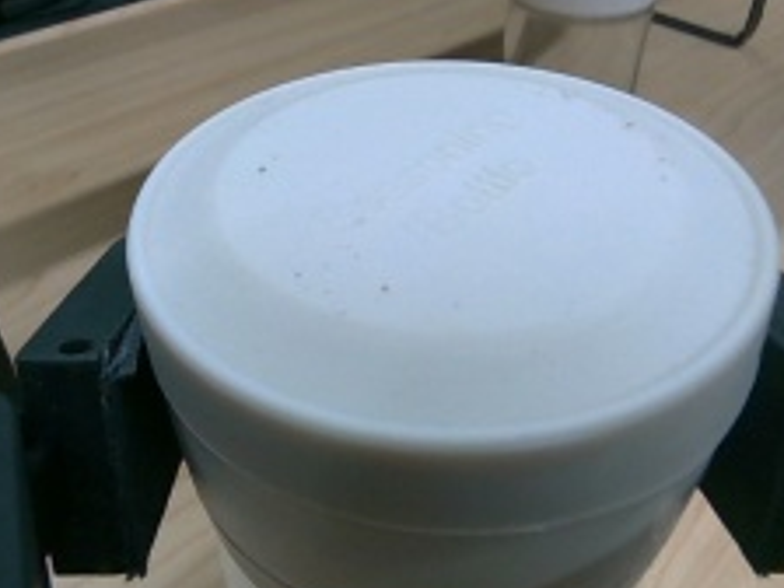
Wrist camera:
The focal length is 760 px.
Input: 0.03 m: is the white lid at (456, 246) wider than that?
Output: Yes
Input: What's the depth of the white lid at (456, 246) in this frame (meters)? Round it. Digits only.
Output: 0.07
